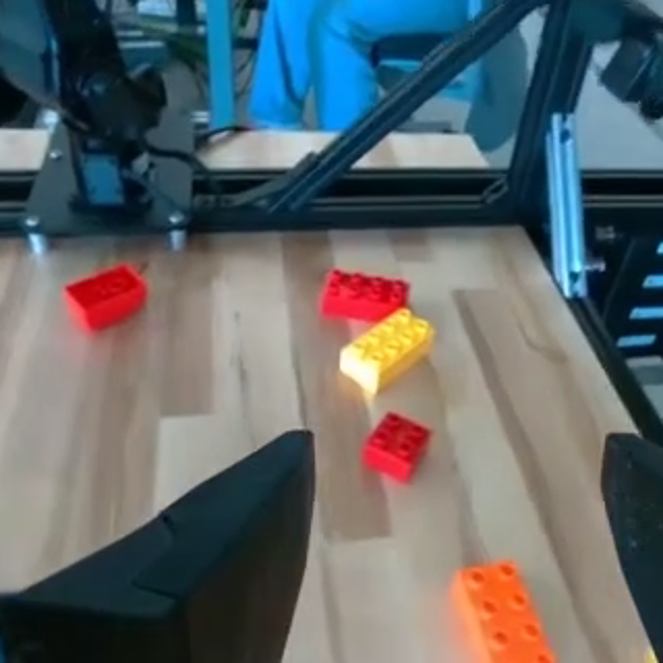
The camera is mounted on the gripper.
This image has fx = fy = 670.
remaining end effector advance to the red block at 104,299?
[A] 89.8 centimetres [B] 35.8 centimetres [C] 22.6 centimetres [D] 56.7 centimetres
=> B
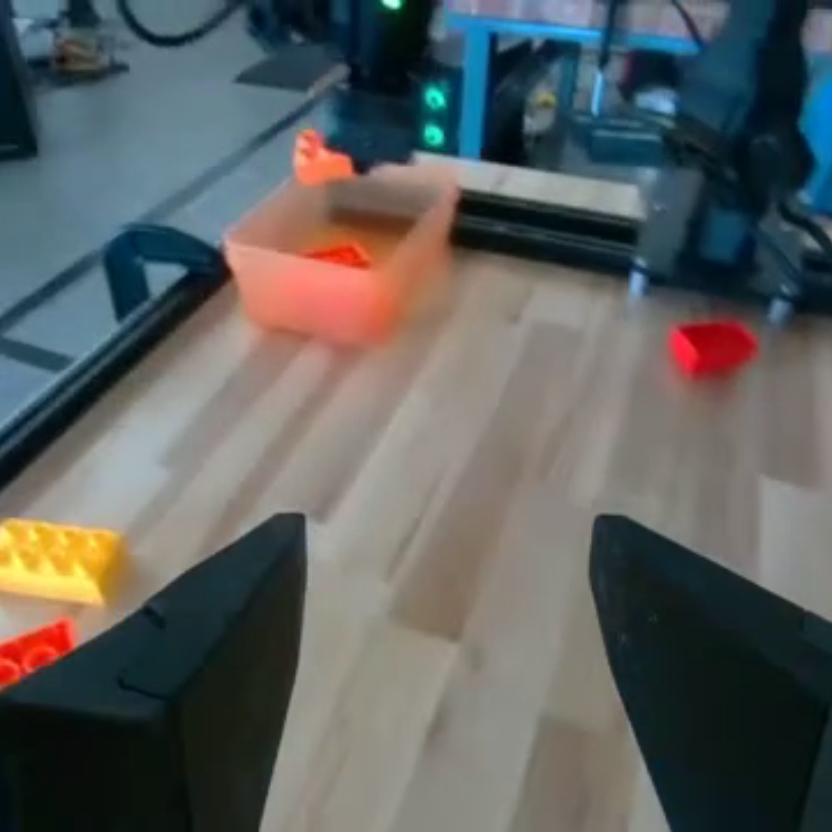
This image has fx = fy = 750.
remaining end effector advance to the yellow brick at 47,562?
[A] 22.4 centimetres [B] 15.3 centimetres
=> A
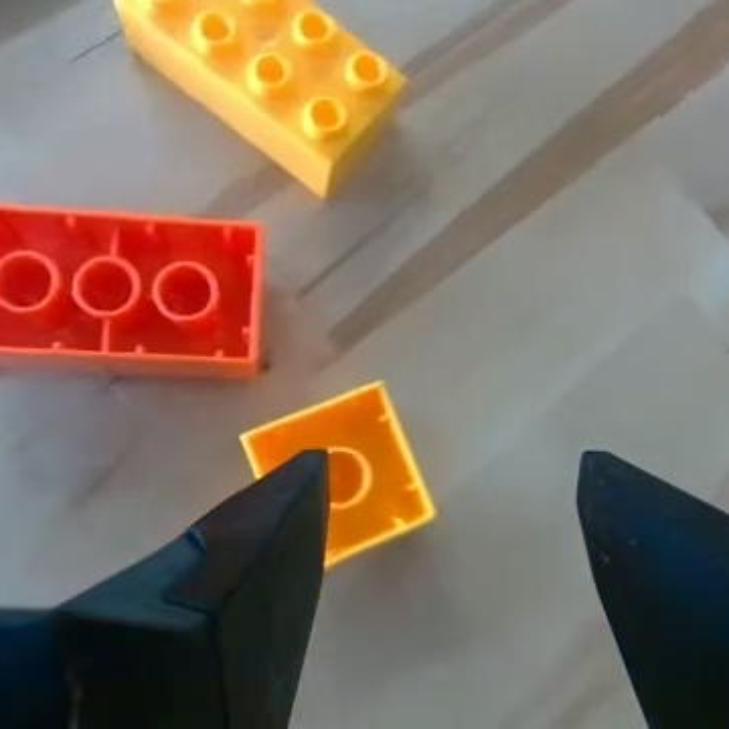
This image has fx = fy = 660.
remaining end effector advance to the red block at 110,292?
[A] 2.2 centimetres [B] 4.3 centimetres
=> B
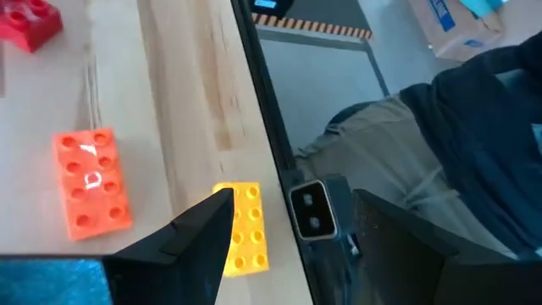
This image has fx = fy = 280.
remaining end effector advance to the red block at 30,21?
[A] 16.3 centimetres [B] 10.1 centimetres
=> B
